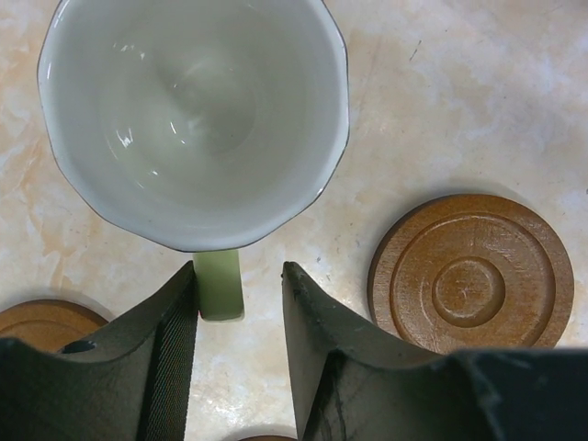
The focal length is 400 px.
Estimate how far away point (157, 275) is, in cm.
23.3
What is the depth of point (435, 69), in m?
0.220
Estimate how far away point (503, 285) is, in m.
0.221
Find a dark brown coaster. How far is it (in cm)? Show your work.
Location: (473, 284)
Edge pixels: (369, 280), (571, 266)
Apparent size = sqrt((571 - 369)^2 + (280 - 266)^2) = 202 px
True size ≈ 11.0 cm
Depth = focal length * true size / apparent size = 400 * 11.0 / 202 = 21.8 cm
